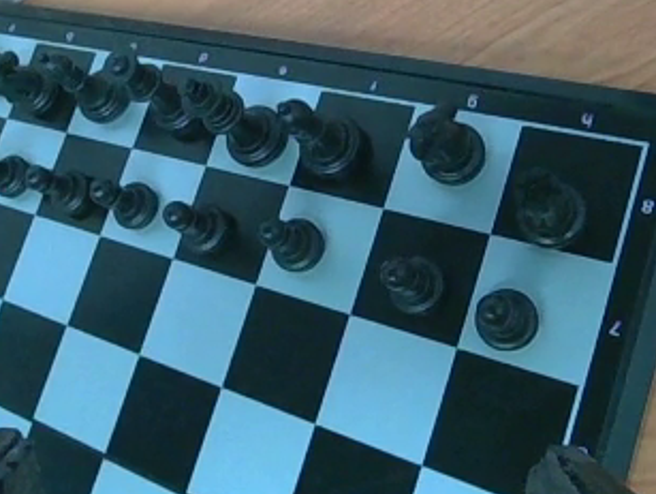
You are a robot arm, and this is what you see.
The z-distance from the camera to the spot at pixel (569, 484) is 3 inches.
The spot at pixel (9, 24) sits 13 inches from the camera.
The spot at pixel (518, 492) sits 8 inches from the camera.
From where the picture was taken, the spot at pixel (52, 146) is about 12 inches away.
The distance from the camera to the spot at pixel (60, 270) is 11 inches.
